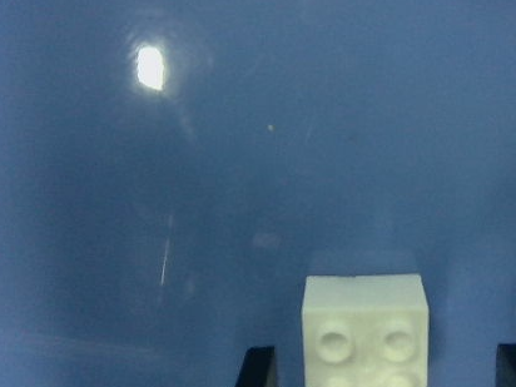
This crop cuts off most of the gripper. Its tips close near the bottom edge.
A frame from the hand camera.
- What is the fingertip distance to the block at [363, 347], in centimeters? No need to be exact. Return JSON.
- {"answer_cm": 1}
